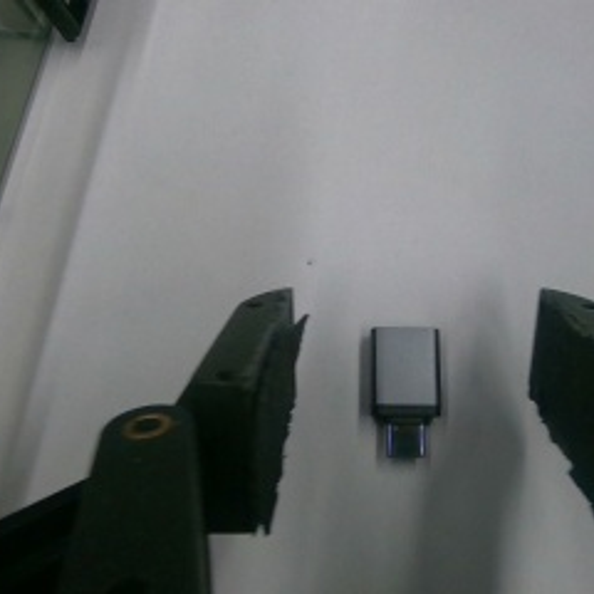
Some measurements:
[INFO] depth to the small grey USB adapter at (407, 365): 4.4 in.
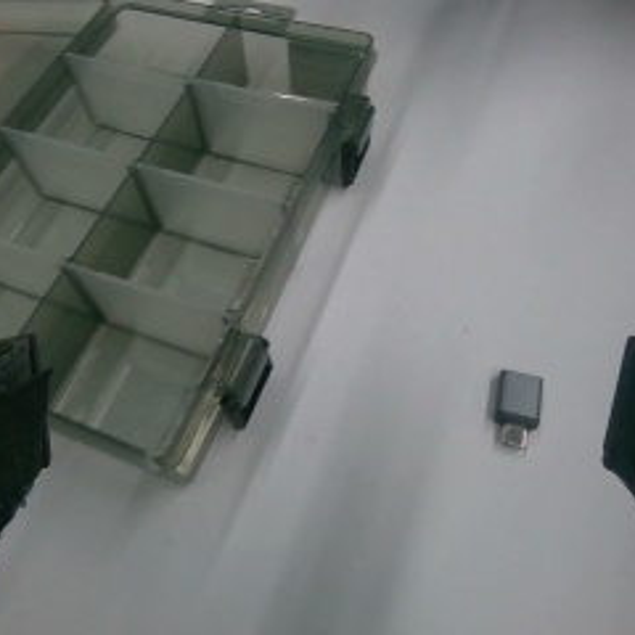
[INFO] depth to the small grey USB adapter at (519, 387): 8.0 in.
